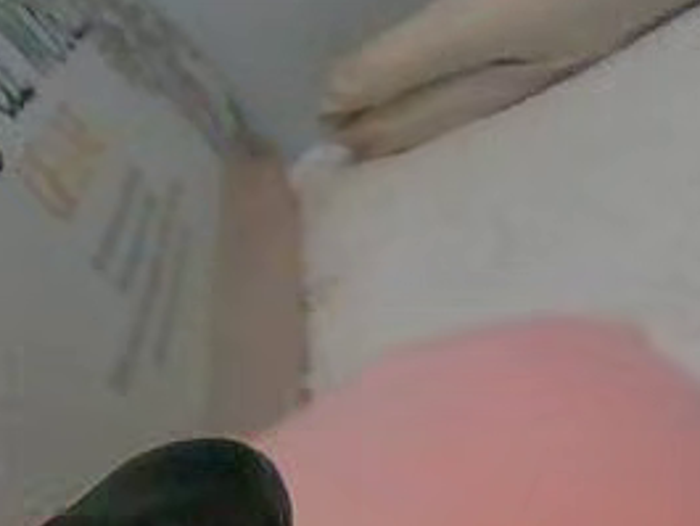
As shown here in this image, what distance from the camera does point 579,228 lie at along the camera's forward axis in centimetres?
80.7

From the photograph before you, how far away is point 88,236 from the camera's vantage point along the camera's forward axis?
2.307 feet

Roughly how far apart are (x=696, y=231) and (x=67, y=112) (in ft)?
1.479

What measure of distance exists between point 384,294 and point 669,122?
278mm

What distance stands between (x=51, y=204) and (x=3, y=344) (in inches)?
7.26

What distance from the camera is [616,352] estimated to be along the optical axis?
0.381 metres

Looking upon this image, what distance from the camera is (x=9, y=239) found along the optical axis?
0.597 metres

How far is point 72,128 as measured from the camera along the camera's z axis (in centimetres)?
82.0

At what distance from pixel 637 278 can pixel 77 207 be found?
35.4 cm

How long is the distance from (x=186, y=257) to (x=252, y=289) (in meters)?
0.076

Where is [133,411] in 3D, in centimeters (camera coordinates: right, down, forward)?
(-11.2, 7.9, 59.4)

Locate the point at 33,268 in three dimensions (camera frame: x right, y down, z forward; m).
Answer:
(-0.160, 0.005, 0.598)

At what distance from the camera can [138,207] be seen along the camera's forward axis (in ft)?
2.742

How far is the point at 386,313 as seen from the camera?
33.66 inches

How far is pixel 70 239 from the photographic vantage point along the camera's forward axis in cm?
67.2

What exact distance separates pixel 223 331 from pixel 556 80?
52.2 centimetres

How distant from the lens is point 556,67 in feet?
3.821

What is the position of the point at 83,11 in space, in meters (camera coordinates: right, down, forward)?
(-0.236, -0.224, 1.074)
